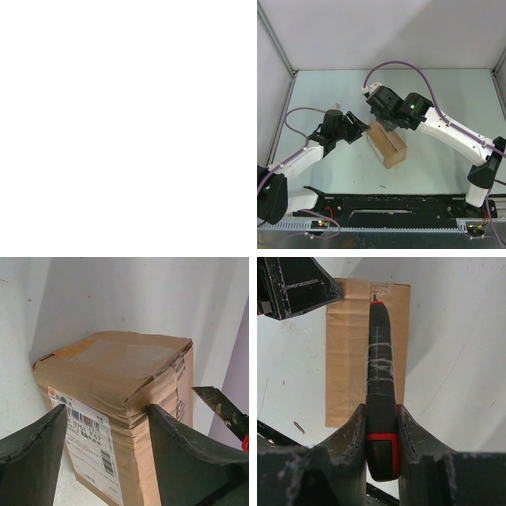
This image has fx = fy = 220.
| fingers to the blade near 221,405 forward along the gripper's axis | 0.5cm. |
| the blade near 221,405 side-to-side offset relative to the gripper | 8.0cm right. |
